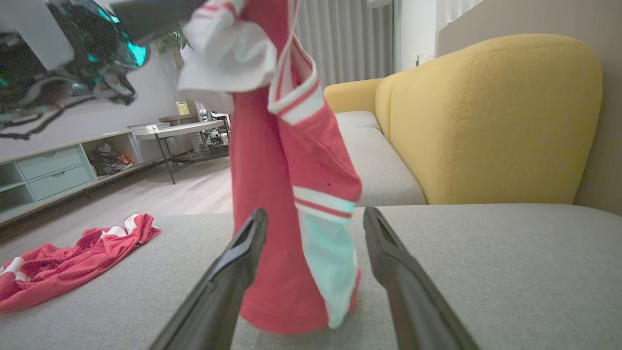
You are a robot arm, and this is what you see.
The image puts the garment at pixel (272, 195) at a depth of 18.1 centimetres.
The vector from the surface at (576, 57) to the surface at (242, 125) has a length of 59.2 centimetres.
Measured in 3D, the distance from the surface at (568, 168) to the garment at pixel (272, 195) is 58.5 centimetres.
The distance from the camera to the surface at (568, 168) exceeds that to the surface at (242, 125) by 27.5 centimetres.
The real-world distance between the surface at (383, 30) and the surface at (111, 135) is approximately 323.1 centimetres.
